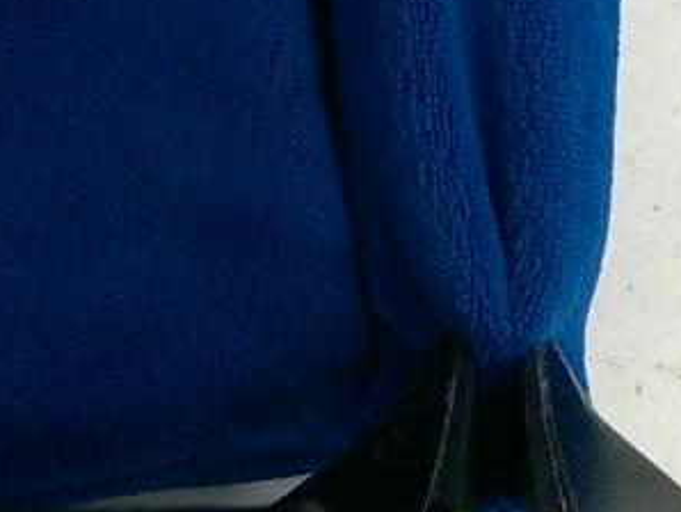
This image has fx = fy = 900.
- Which has the lower depth value, point 638,204 or point 417,478?
- point 417,478
- What's the camera depth reading for point 371,238, in mm? Write numbers in words.
- one hundred fifty millimetres
- What is the direct line distance between point 412,419 and point 417,478, in mm? Write numbers in words.
- eighteen millimetres
